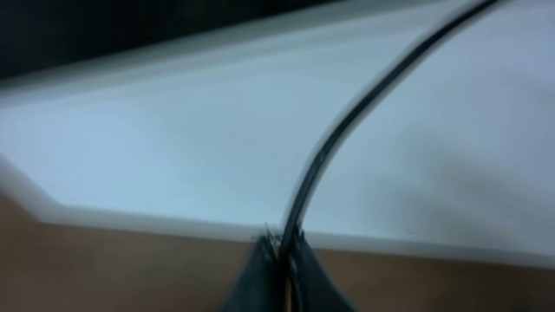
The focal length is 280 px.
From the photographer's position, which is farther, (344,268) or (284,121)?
(344,268)

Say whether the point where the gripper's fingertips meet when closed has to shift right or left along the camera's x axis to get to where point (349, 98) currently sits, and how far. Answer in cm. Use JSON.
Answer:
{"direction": "right", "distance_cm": 8.4}

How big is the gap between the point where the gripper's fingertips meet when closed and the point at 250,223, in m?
0.437

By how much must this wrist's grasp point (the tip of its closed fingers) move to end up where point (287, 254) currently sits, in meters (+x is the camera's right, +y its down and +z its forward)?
(0.004, -0.006, -0.015)

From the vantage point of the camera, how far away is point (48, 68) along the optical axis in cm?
42.8

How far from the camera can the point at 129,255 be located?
25.52 inches

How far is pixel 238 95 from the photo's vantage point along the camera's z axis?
1.177ft

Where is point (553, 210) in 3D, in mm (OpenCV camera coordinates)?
(333, 66, 334)

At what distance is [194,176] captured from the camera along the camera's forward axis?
1.578ft

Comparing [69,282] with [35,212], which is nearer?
[69,282]

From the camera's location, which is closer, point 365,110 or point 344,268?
point 365,110

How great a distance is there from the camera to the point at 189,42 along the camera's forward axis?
335mm

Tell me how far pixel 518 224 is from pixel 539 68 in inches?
8.41

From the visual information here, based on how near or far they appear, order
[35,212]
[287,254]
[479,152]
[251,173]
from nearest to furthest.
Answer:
[287,254] → [479,152] → [251,173] → [35,212]

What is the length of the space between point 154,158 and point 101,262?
1.186ft

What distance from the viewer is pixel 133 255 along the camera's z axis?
645 mm

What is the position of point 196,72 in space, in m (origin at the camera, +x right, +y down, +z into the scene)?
(-0.100, -0.105, 0.359)

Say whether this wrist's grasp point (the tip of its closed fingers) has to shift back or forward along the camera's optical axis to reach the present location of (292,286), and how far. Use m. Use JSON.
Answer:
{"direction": "back", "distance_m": 0.030}

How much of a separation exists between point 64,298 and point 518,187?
0.835m

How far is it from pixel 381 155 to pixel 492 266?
27.6 cm

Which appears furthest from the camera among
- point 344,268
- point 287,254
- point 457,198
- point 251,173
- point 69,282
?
point 69,282

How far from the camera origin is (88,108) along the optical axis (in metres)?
0.453

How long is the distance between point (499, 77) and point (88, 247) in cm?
87.0

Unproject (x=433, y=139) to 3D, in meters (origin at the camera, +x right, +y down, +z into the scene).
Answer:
(0.182, -0.017, 0.322)

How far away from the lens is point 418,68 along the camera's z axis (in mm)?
280

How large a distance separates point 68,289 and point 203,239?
317 millimetres

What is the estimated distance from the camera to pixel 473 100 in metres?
0.284
